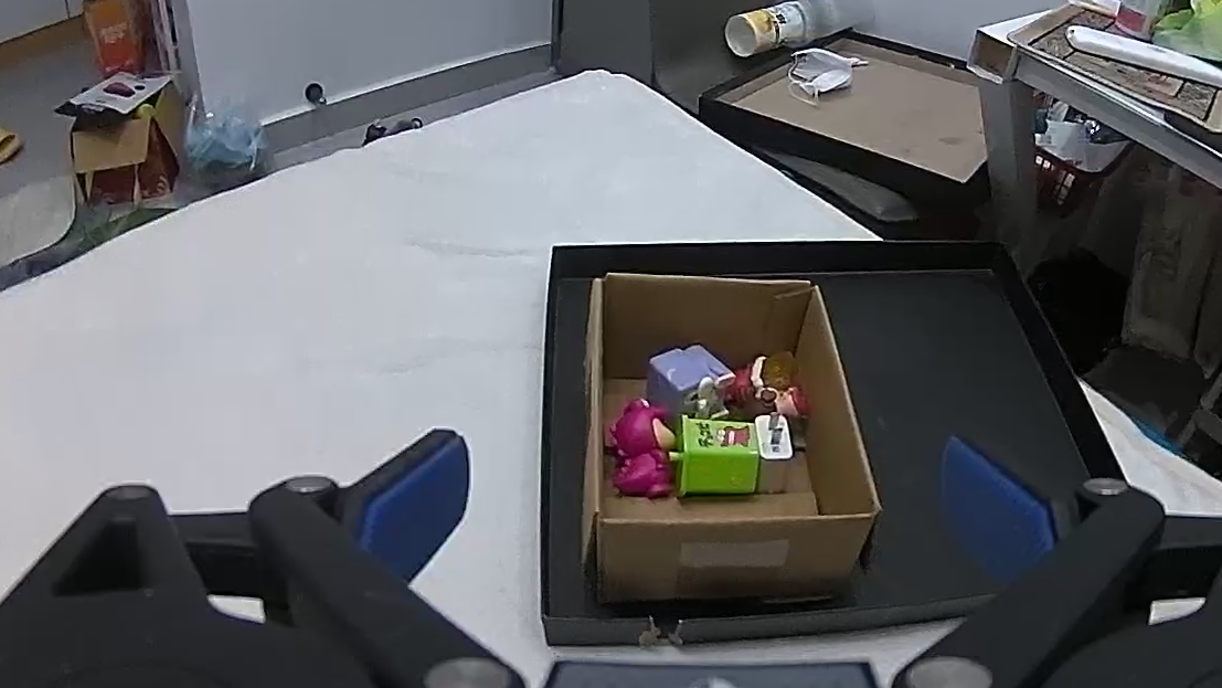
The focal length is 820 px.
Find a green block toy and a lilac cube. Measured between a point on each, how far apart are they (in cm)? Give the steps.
Green block toy: pixel (715, 462), depth ~ 48.1 cm
Lilac cube: pixel (672, 377), depth ~ 52.4 cm
Offset in the image plane ~ 5.3 cm
Depth offset = 52.4 - 48.1 = 4.3 cm
Distance = sqrt(offset in the image plane**2 + depth offset**2) = sqrt(5.3**2 + 4.3**2) = 6.8 cm
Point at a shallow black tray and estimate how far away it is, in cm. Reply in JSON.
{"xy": [948, 347], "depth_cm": 64.4}
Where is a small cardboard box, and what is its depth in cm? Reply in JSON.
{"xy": [764, 547], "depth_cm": 40.5}
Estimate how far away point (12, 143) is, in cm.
145.8
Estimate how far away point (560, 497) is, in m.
0.50
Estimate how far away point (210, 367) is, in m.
0.55
